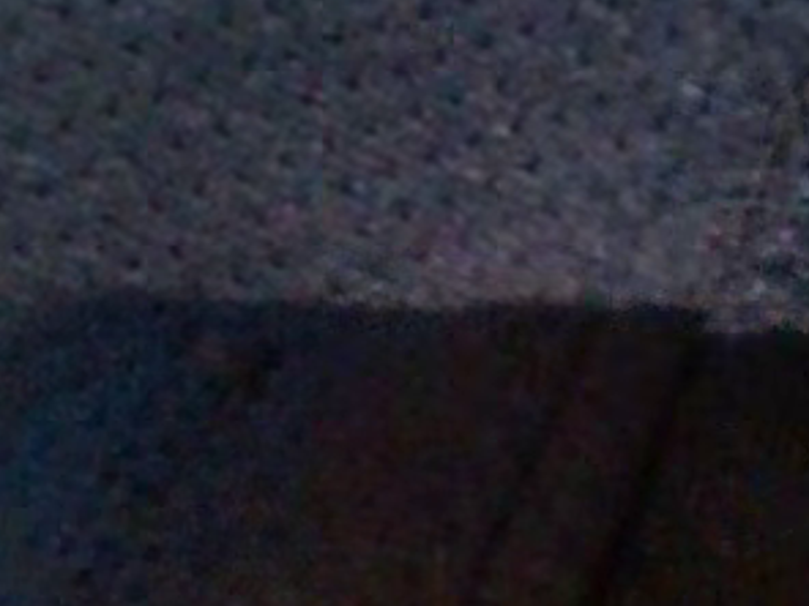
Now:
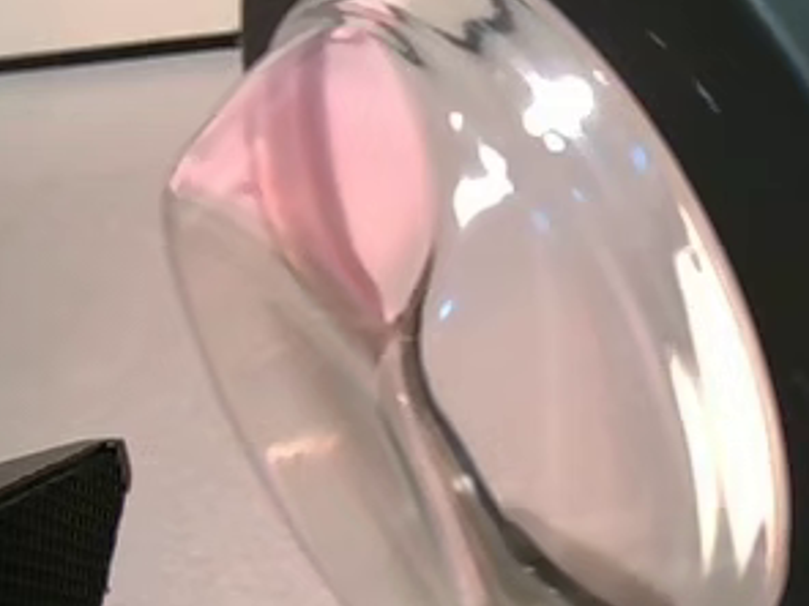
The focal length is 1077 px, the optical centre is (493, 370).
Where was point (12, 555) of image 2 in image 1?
on the gripper
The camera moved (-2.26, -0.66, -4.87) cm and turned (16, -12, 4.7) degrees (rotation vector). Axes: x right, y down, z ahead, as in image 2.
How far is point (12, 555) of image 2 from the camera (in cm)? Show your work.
Same point in image 1: it moves with the camera, so can't triangulate
Depth by eye ≈ 8.3 cm
